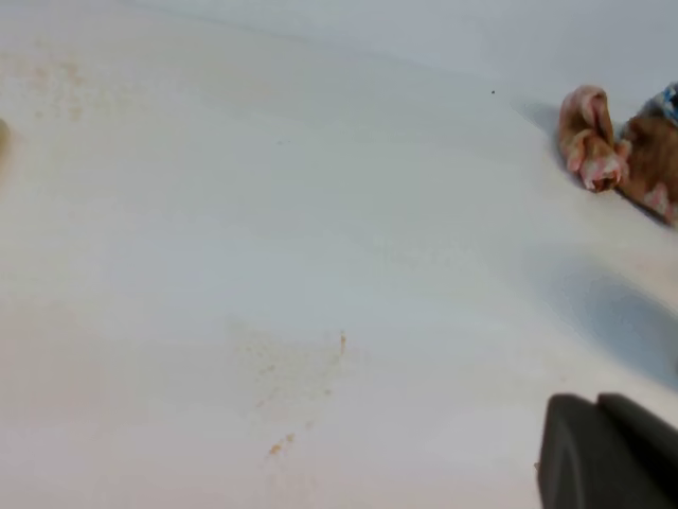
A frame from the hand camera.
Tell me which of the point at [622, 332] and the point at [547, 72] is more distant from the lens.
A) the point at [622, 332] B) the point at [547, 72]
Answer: B) the point at [547, 72]
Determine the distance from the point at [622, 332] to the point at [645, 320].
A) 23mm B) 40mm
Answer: A) 23mm
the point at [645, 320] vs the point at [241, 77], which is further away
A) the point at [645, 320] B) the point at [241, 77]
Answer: B) the point at [241, 77]
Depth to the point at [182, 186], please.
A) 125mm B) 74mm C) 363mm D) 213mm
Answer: C) 363mm
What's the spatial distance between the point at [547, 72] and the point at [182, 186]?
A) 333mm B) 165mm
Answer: A) 333mm
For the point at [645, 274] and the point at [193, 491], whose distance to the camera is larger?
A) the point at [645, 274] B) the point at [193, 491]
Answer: A) the point at [645, 274]
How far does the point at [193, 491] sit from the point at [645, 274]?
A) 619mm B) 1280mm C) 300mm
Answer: C) 300mm
